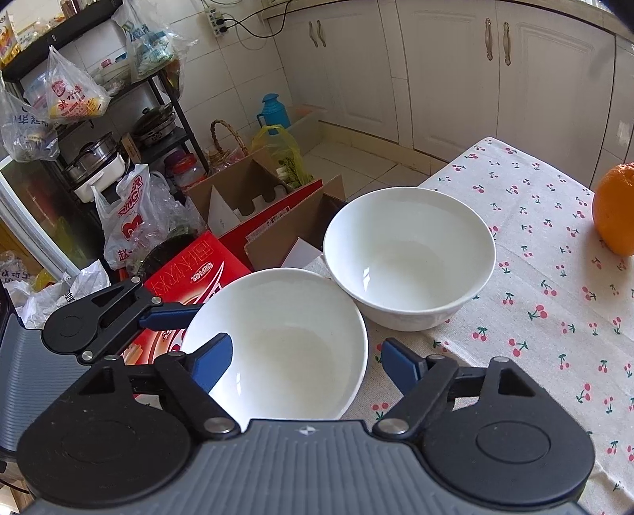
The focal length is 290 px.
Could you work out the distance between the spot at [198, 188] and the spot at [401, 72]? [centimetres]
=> 87.3 cm.
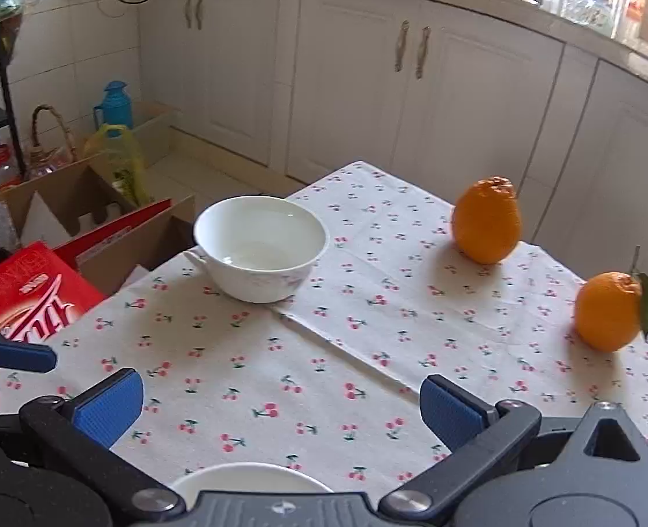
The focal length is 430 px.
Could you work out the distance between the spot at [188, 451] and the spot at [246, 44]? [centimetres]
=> 136.8 cm.
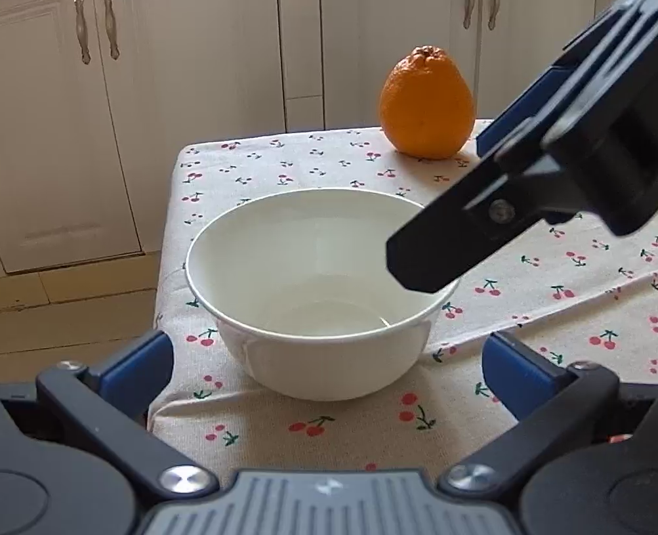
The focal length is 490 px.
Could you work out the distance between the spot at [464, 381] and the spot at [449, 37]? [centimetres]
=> 100.9 cm.
